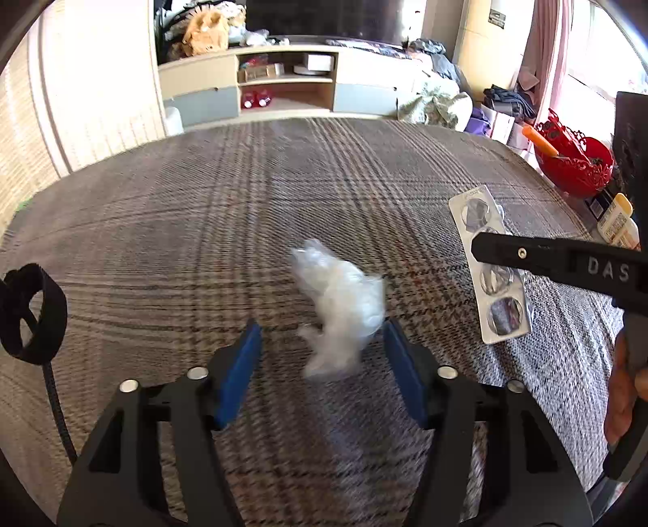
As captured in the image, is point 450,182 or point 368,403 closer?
point 368,403

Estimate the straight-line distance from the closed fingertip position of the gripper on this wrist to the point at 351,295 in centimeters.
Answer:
3.4

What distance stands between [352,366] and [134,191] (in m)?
0.253

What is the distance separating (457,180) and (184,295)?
0.281m

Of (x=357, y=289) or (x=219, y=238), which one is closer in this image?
(x=357, y=289)

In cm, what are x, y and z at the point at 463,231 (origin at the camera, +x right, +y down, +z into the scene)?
(9.5, -2.0, 15.2)

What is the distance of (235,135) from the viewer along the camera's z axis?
0.266 m

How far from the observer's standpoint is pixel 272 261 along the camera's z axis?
15.3 cm

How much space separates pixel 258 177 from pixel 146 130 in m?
0.749

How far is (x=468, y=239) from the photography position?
0.148m

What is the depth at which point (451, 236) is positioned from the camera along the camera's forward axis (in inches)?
7.17

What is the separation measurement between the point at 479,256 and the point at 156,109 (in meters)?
0.987

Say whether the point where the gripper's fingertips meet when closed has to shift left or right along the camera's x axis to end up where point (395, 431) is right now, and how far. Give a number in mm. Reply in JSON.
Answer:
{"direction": "right", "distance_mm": 34}

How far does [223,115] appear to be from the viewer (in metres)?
1.076

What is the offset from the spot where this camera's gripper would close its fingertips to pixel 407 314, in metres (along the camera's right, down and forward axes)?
(0.048, -0.004, 0.006)

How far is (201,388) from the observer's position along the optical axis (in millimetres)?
63

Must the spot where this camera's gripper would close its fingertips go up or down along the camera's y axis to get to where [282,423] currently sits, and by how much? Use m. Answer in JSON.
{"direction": "down", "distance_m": 0.039}

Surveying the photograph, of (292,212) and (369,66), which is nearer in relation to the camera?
(292,212)

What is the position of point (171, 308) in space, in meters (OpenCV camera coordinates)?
(-0.091, 0.028, 0.125)

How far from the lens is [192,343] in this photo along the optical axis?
0.375 ft

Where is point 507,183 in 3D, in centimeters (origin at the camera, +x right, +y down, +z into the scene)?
(25.4, -10.8, 26.6)

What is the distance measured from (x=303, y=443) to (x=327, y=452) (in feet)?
0.038

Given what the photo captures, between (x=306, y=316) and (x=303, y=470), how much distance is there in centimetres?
8.1

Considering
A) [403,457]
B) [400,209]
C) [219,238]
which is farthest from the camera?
[400,209]

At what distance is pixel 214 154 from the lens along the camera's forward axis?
0.234 m

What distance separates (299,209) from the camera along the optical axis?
18.5cm

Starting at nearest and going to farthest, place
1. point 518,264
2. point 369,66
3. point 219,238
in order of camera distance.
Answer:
point 518,264, point 219,238, point 369,66
